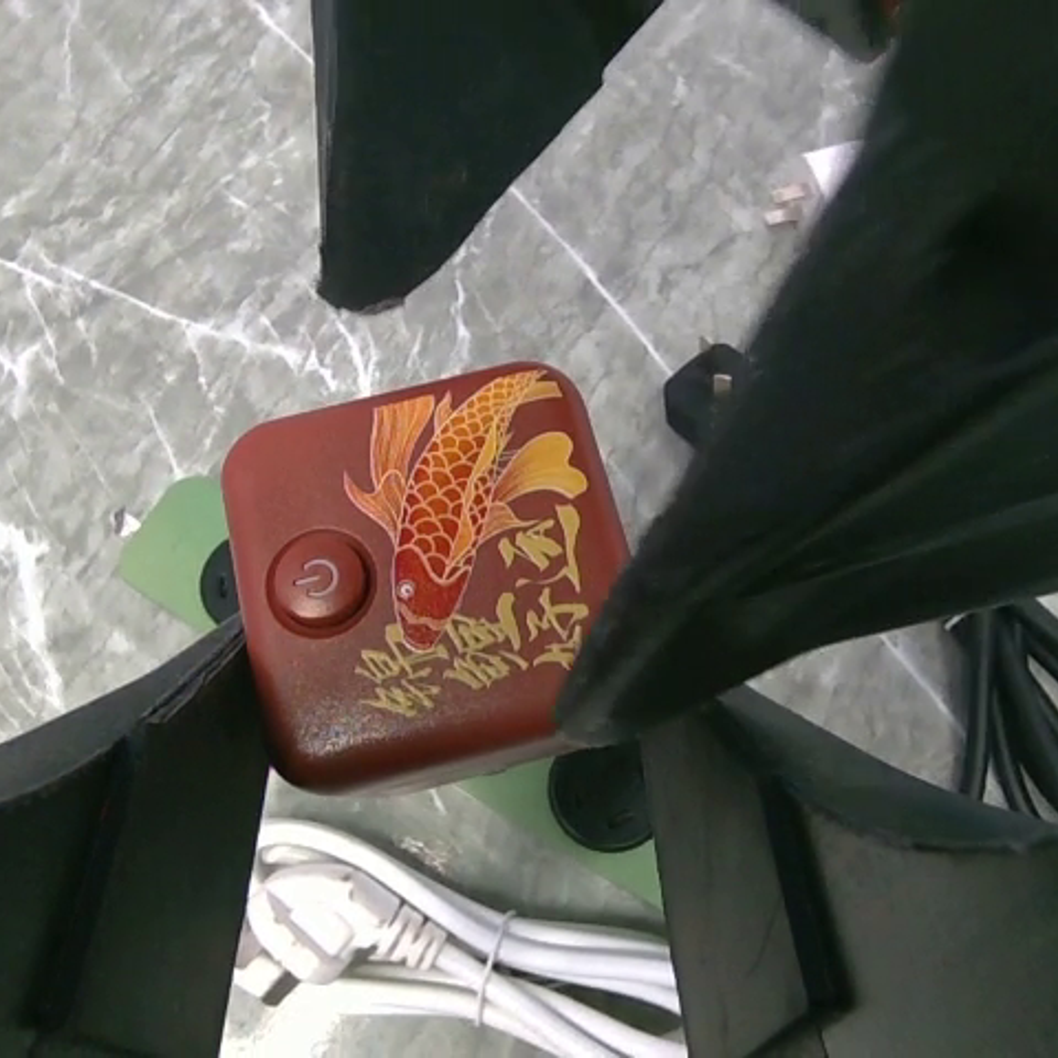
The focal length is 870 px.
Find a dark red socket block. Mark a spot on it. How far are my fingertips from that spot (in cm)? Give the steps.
Where the fingertips would meet: at (465, 637), depth: about 14.9 cm
Dark red socket block: at (426, 534), depth: about 12.2 cm
Ahead = object depth - fingertip depth = 12.2 - 14.9 = -2.7 cm
Right of the fingertips: about -0.4 cm
Down from the fingertips: about -1.8 cm
Straight-line distance = sqrt(ahead^2 + right^2 + down^2) = sqrt((-2.7)^2 + (-0.4)^2 + (-1.8)^2) = 3.3 cm
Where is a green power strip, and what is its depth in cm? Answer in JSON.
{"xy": [177, 538], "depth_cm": 29.8}
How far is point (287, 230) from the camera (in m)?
0.379
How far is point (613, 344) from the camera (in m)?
0.347
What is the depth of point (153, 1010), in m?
0.091
